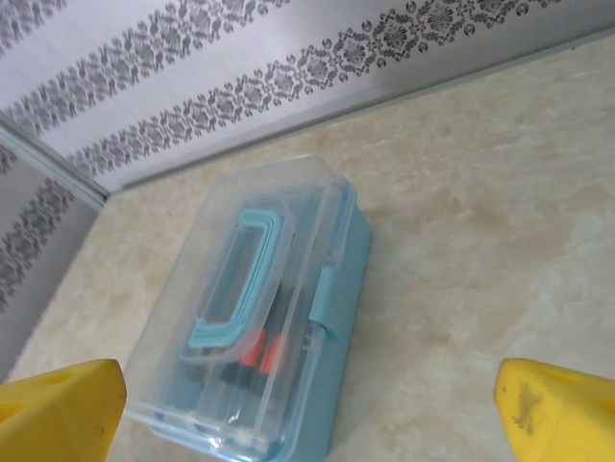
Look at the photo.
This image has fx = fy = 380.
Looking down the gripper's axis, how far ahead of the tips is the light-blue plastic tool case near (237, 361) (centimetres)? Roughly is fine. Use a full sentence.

Along the gripper's pointing direction, the light-blue plastic tool case near (237, 361) lies ahead of the fingertips by 15 centimetres.

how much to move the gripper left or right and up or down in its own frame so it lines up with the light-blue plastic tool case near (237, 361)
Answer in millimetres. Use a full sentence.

In the gripper's frame, pointing the fingers straight at the light-blue plastic tool case near (237, 361) calls for a shift of 54 millimetres to the left and 144 millimetres down.

